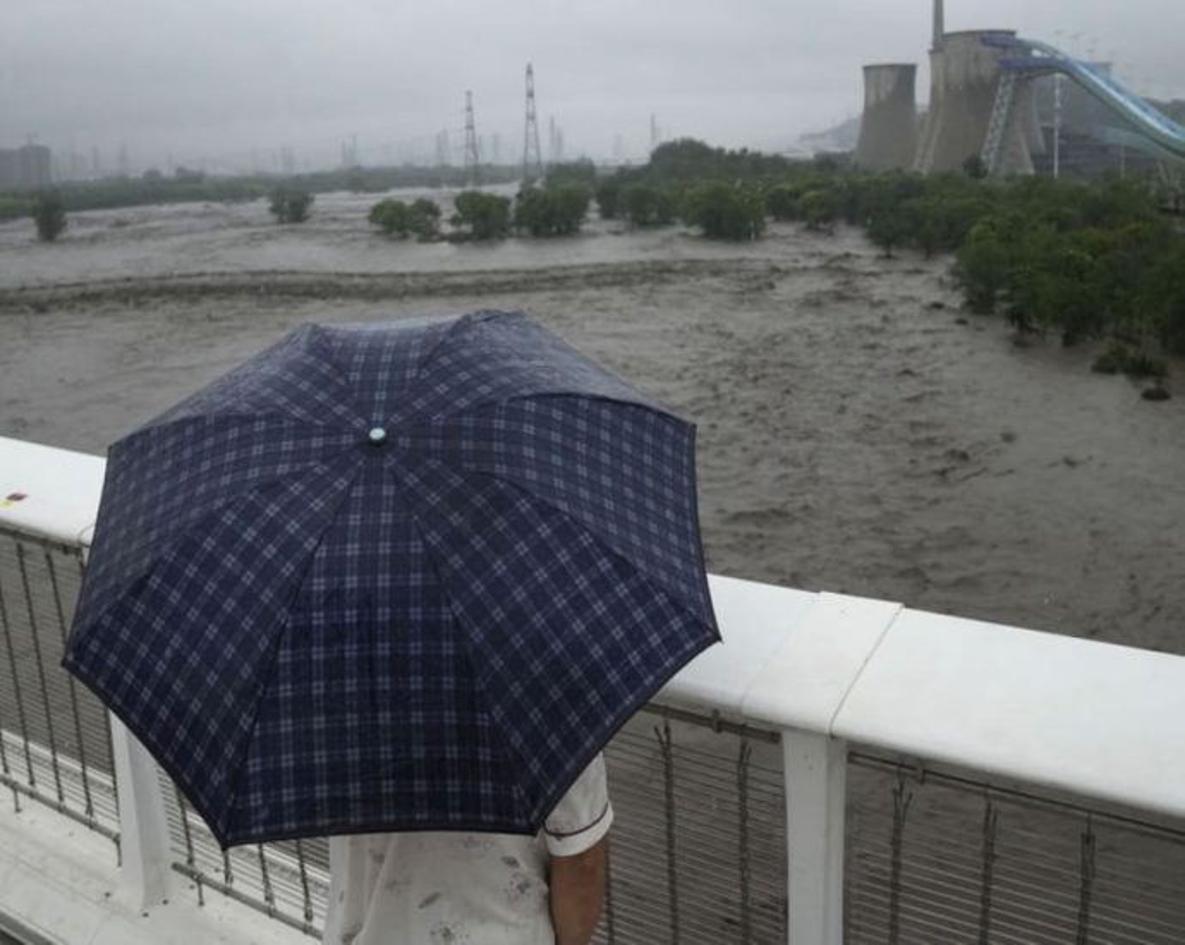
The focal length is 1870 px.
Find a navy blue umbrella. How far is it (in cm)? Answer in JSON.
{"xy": [394, 581], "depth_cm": 271.3}
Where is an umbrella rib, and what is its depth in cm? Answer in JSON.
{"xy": [275, 650], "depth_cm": 271.5}
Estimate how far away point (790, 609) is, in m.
3.08
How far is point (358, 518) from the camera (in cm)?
275.5
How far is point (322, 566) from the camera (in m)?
2.73
